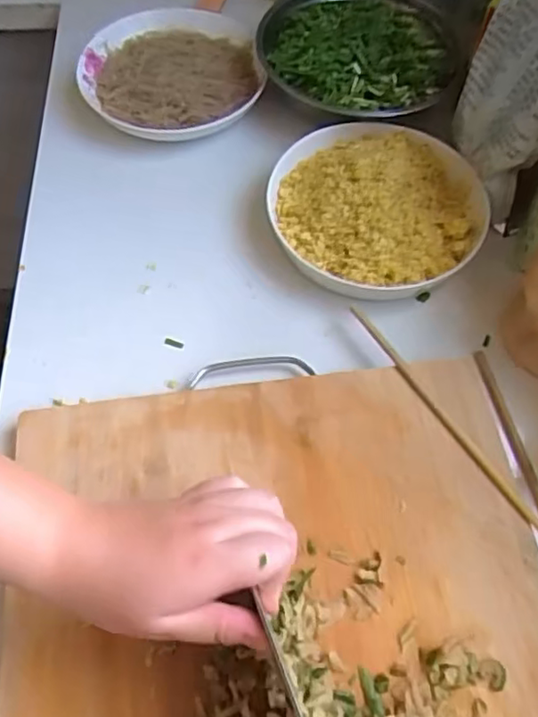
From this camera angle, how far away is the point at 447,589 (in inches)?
16.58

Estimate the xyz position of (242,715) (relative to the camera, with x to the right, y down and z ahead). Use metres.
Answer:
(-0.016, 0.214, 0.374)

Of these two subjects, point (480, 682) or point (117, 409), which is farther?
point (117, 409)

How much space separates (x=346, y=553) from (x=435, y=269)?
258 mm

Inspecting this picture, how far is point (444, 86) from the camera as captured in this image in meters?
0.604

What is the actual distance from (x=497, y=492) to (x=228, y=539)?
0.230 metres

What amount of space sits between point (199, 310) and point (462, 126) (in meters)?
0.305

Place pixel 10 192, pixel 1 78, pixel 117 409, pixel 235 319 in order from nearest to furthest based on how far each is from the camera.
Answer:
1. pixel 117 409
2. pixel 235 319
3. pixel 1 78
4. pixel 10 192

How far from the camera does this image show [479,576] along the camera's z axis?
425mm

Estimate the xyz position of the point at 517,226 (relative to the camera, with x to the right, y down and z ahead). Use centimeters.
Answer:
(23.3, -12.3, 57.6)

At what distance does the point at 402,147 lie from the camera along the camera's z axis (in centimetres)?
57.8

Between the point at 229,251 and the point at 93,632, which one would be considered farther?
the point at 229,251

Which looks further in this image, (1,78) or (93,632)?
(1,78)

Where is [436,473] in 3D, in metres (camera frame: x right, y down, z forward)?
(0.125, 0.085, 0.463)

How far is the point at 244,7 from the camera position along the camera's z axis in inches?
28.01

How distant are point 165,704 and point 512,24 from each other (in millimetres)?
577

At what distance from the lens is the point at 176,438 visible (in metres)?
0.475

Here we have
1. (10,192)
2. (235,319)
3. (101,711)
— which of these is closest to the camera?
(101,711)

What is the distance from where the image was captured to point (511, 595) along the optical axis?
1.377ft

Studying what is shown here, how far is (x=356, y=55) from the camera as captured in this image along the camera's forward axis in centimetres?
60.4

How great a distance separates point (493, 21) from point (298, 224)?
242 mm

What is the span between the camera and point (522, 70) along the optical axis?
512mm

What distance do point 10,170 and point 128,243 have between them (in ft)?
1.700
